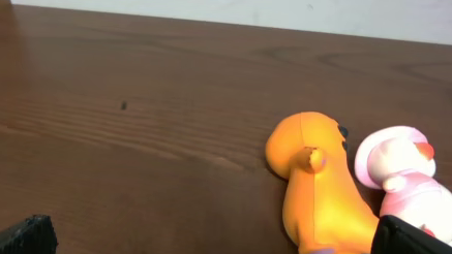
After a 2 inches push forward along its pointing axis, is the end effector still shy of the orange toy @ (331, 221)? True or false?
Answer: True
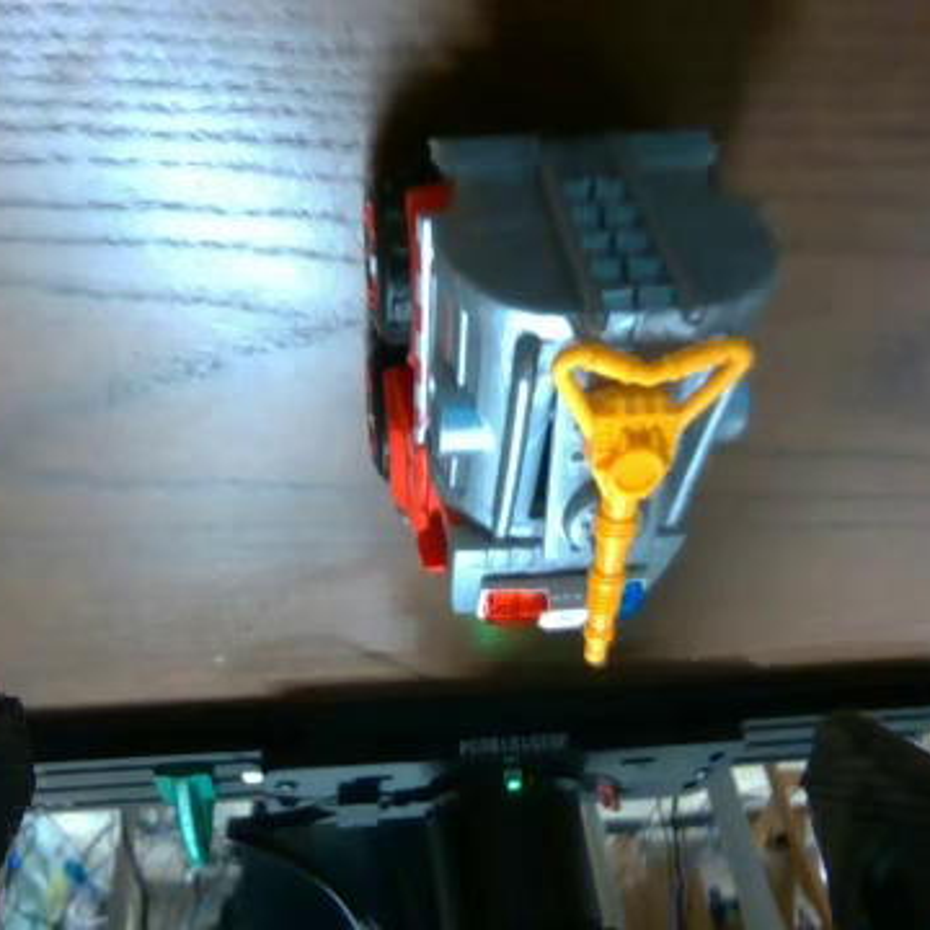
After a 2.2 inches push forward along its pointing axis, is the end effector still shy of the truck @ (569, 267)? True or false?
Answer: False
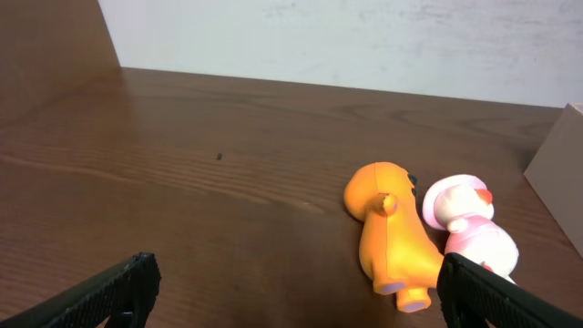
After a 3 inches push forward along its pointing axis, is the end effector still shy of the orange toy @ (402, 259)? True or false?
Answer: True
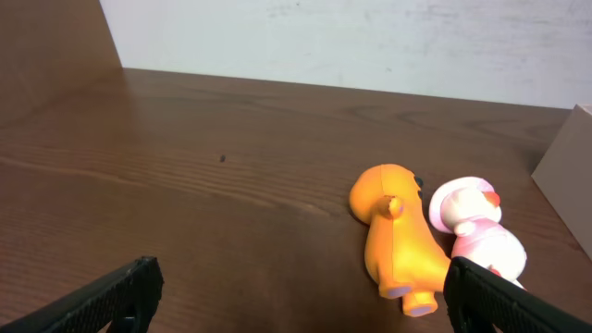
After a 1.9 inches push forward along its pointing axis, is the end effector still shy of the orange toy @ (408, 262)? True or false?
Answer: True
